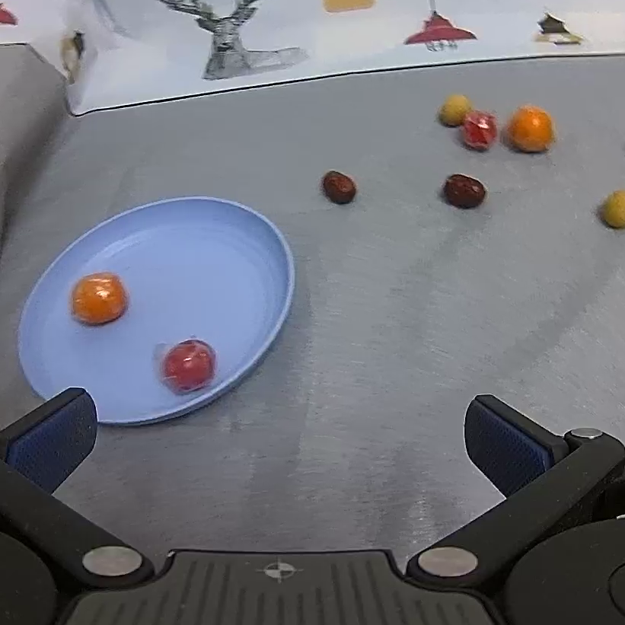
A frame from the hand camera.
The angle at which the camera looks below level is 50 degrees.
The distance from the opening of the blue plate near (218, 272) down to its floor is 20 millimetres.
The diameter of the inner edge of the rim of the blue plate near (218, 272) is 184 millimetres.
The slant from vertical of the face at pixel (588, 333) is 90 degrees.
